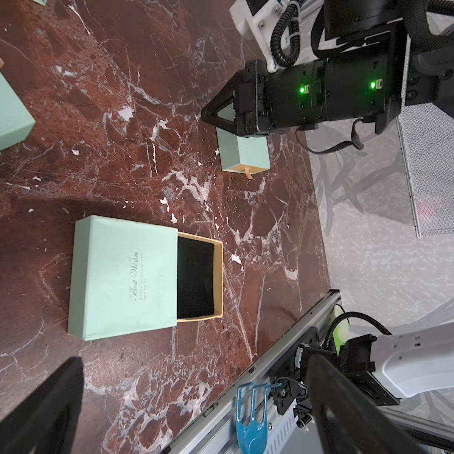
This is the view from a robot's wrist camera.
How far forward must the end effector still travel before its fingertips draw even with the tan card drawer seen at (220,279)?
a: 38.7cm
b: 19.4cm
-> b
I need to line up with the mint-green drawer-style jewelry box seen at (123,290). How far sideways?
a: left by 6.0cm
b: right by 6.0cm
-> a
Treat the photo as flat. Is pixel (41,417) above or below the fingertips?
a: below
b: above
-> a
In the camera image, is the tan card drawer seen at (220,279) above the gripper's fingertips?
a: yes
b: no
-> a
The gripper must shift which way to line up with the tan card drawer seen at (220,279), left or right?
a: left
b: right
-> b
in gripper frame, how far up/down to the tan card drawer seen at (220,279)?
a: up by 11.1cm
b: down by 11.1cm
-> b
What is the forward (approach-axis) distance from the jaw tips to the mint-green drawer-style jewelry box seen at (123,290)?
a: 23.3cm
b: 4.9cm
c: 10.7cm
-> c
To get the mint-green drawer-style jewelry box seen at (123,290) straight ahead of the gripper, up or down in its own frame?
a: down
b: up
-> a
